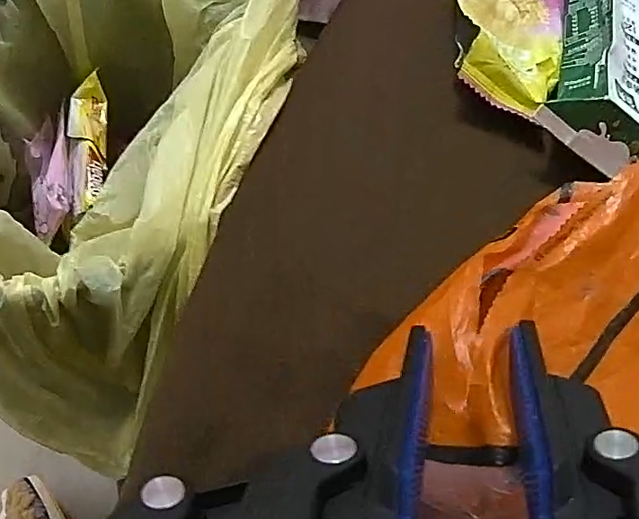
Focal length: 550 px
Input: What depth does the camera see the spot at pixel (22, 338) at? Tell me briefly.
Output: I'd estimate 178mm.
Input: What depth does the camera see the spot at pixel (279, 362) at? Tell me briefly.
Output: I'd estimate 152mm.
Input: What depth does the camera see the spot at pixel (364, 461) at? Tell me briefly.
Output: I'd estimate 77mm.
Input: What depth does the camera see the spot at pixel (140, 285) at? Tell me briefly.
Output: I'd estimate 178mm.
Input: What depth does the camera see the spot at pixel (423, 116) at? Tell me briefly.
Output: I'd estimate 212mm.
